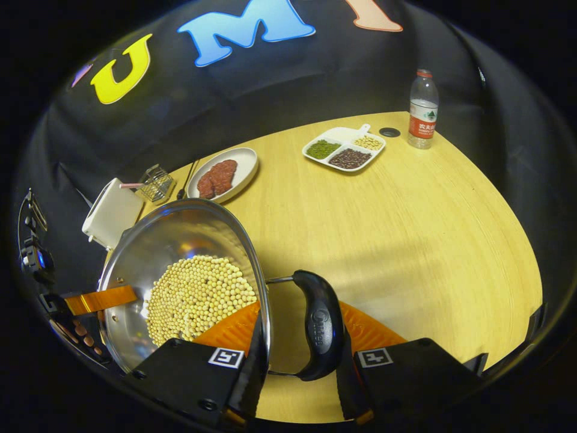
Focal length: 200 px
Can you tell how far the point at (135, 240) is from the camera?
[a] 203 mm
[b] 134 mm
[a] 203 mm
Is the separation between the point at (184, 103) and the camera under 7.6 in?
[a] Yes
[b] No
[b] No
